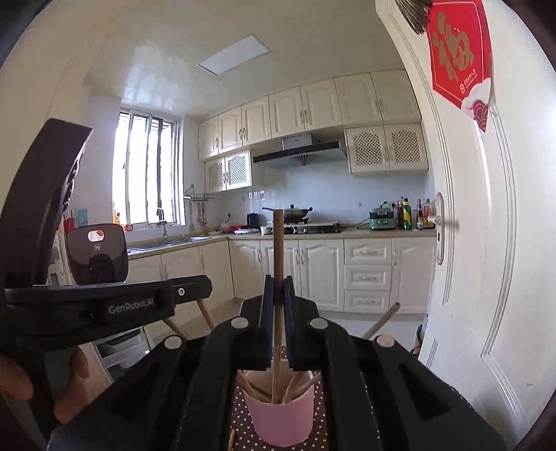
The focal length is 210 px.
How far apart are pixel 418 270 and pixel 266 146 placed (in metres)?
1.911

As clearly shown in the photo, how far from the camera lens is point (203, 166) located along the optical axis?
2619mm

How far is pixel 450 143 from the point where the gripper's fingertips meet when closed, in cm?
66.5

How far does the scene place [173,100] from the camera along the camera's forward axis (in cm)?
186.3

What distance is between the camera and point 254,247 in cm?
207.5

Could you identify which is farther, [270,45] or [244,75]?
[244,75]

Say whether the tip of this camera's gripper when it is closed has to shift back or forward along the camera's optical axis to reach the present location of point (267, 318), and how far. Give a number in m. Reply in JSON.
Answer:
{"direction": "back", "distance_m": 0.049}

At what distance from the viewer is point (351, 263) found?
165.9cm

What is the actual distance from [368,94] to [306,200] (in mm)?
1292

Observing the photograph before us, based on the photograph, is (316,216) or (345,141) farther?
(316,216)

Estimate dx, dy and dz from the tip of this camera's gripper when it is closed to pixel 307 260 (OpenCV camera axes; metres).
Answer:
(0.260, 0.249, 1.705)

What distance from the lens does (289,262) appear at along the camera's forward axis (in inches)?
75.45

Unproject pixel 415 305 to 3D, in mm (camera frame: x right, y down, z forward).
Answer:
(1139, 638, 1419)

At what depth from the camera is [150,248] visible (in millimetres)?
1466

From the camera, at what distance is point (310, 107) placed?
1835 millimetres

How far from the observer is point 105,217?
1497mm

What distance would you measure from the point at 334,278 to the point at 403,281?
589 millimetres

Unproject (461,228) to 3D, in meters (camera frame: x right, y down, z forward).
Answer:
(0.523, 0.003, 0.445)

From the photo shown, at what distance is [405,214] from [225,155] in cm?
206.4

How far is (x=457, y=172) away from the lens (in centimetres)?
43.8

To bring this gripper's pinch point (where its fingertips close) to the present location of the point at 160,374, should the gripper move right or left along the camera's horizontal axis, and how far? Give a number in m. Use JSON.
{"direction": "left", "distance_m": 0.036}

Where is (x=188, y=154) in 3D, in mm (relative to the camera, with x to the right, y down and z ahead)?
(-1102, -908, 2409)

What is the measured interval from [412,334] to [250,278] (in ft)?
5.231

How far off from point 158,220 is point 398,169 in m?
2.444

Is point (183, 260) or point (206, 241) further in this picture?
point (206, 241)
